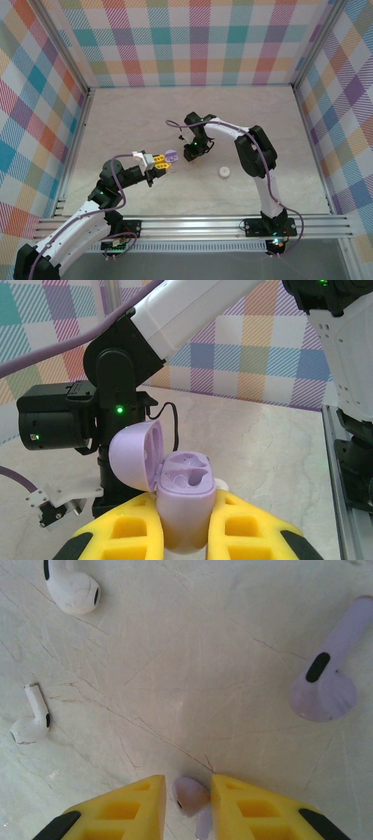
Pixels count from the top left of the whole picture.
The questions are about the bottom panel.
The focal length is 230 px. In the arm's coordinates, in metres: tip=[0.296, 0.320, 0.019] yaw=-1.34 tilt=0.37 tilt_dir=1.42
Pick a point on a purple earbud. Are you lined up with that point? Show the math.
Purple earbud: pixel (189, 793)
Spot straight below the gripper: (188, 784)
Offset right in the image ≈ 0.000 m
Offset up in the image ≈ -0.003 m
Image right, in the arm's axes = (cos(yaw), sin(yaw)) = (cos(-1.34), sin(-1.34)) = (0.229, -0.973)
Image up, in the arm's axes = (-sin(yaw), cos(yaw)) = (0.973, 0.229)
Move = offset right * image right + offset up * image up = 0.000 * (0.229, -0.973) + (-0.003) * (0.973, 0.229) = (-0.003, -0.001) m
Target = tip + move = (0.296, 0.320) + (-0.003, -0.001) = (0.293, 0.319) m
Length of the move = sqrt((-0.003)^2 + (-0.001)^2) = 0.003 m
Lined up (within 0.02 m)? 0.003 < 0.02, so yes
